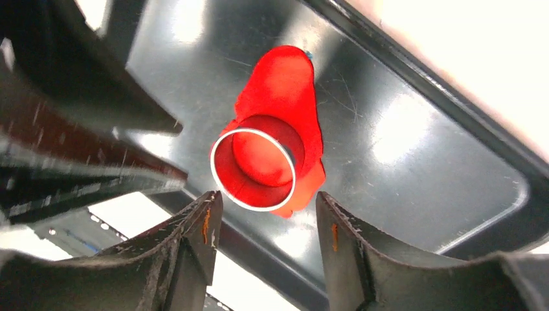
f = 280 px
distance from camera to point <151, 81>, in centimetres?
The depth is 24.6 centimetres.
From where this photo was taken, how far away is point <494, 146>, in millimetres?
Estimated at 185 millimetres.
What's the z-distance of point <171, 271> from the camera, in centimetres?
About 7.4 centimetres from the camera.
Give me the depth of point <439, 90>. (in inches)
The depth is 6.4 inches.
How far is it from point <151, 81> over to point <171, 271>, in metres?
About 0.213 metres.
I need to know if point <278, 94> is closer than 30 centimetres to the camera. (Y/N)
Y.
